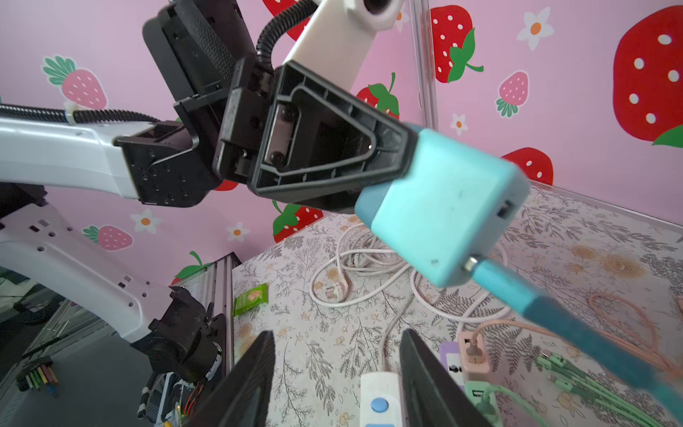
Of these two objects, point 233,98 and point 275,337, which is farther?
point 275,337

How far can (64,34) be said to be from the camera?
43.3 centimetres

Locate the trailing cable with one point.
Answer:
(576, 325)

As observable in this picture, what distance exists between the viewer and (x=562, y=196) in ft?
1.59

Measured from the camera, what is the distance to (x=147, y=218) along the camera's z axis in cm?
59.5

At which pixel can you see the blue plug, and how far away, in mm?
(443, 218), 75 mm

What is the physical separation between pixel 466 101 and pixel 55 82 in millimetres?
908

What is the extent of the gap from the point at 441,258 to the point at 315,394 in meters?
0.37

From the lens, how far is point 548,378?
28.2 cm

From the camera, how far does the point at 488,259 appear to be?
0.07 metres

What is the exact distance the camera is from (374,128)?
0.09 meters

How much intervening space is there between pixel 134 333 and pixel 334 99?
1.349 ft

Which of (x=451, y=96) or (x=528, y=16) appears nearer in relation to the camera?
(x=528, y=16)

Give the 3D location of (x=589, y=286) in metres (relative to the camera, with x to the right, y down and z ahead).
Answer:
(0.364, 0.106, 0.345)

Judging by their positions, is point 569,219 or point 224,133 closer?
point 224,133

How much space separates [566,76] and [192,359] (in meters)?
0.80

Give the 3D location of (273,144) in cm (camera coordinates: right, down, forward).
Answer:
(-3.3, -3.0, 12.3)

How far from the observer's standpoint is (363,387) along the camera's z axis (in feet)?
1.01

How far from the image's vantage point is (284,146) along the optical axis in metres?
0.12
